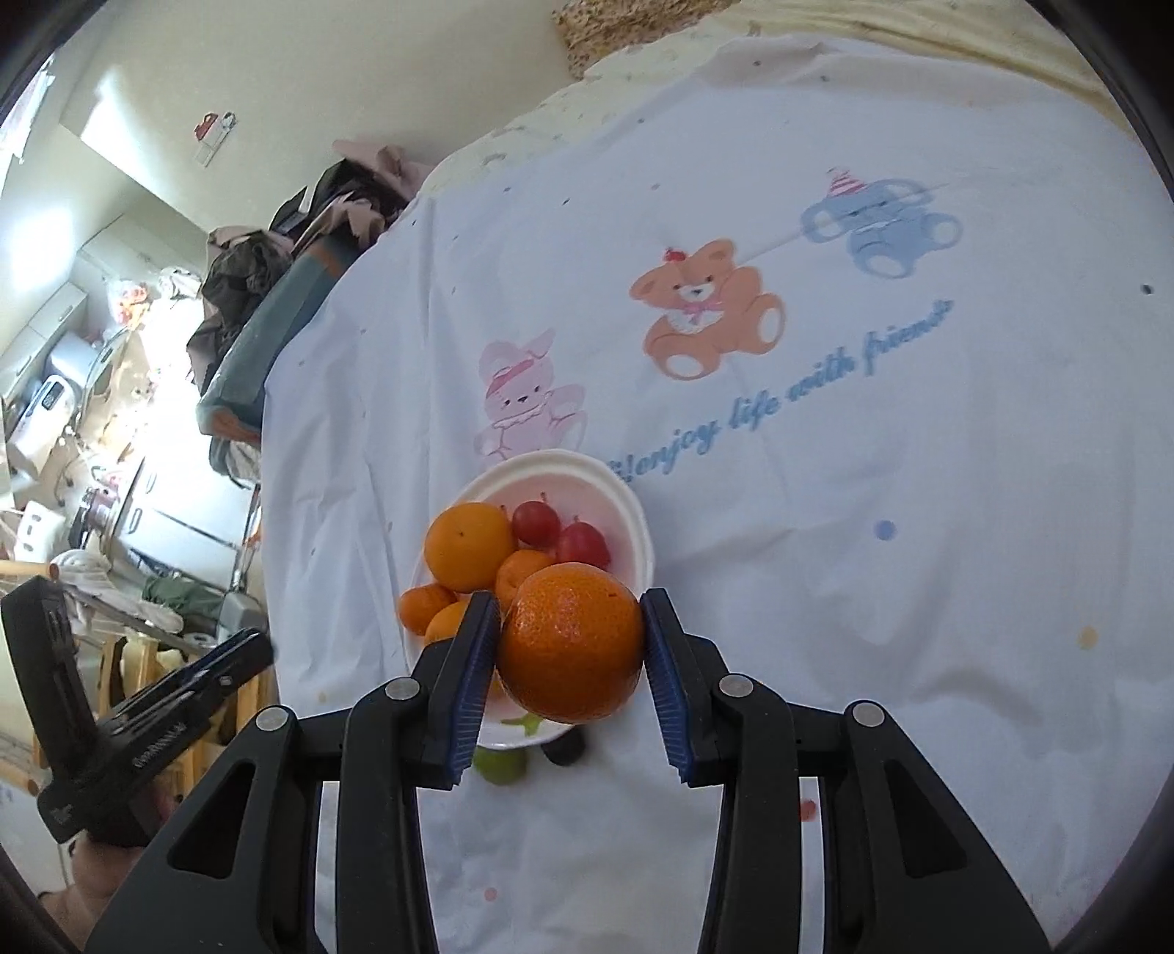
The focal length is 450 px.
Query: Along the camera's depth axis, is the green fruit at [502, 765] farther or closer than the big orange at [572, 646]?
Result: farther
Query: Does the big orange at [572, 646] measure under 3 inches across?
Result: yes
